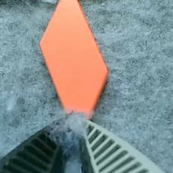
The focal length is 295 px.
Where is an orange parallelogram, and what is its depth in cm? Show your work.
Pixel: (73, 59)
Edges: (54, 11), (93, 110)
Apparent size = √((93 - 54)² + (110 - 11)²) = 106 px
Real size ≈ 4.9 cm
Depth = focal length · real size / apparent size = 295 · 4.9 / 106 = 13.6 cm
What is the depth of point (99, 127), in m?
0.12
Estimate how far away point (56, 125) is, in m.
0.12
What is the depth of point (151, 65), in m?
0.14
